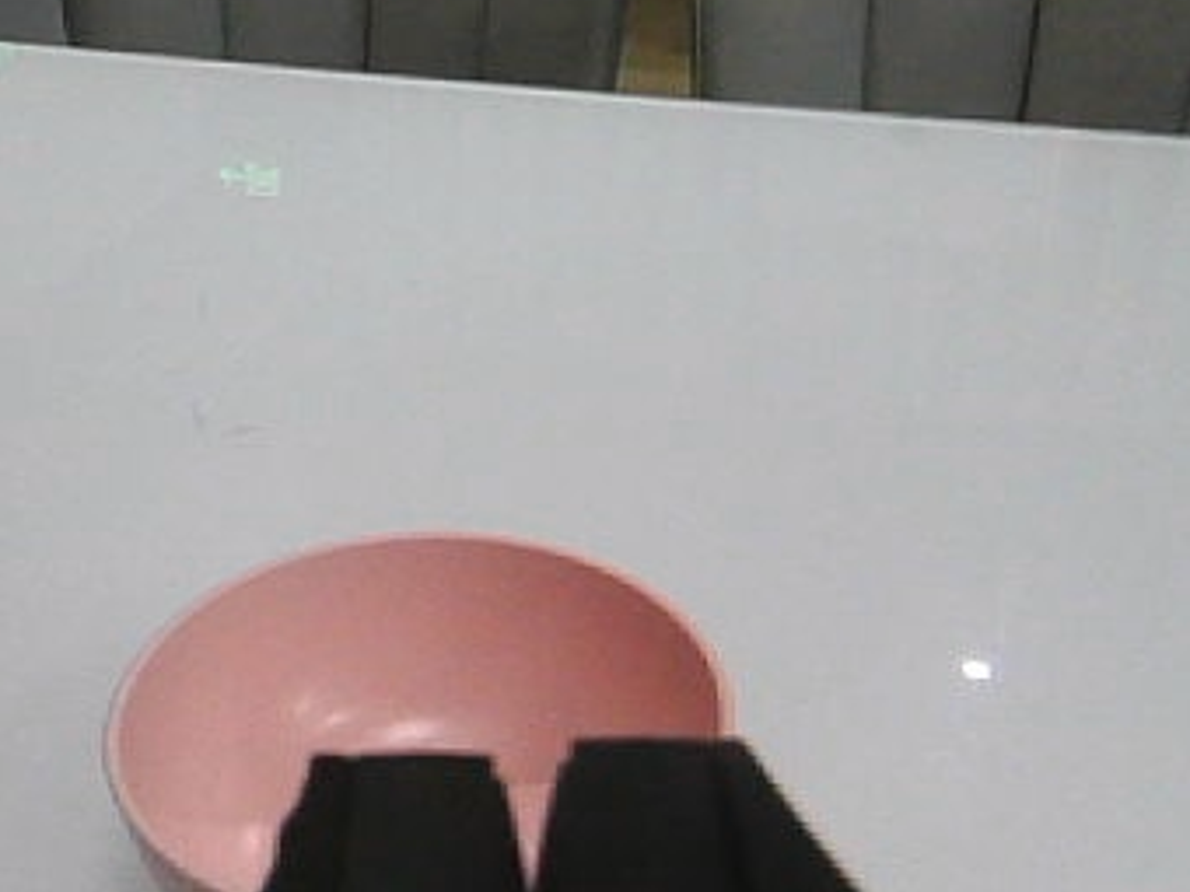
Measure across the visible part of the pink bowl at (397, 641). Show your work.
True size ≈ 13.7 cm
Edges: (112, 787), (695, 636)
Apparent size = √((695 − 112)² + (787 − 636)²) = 602 px
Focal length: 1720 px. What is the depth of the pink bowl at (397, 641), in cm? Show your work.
Distance from the camera = focal length × true size / apparent size = 1720 × 13.7 / 602 = 39.1 cm
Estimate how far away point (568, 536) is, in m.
0.54
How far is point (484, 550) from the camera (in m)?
0.43
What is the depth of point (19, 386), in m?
0.63
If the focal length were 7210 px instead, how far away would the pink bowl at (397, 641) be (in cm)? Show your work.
Distance from the camera = focal length × true size / apparent size = 7210 × 13.7 / 602 = 164.1 cm
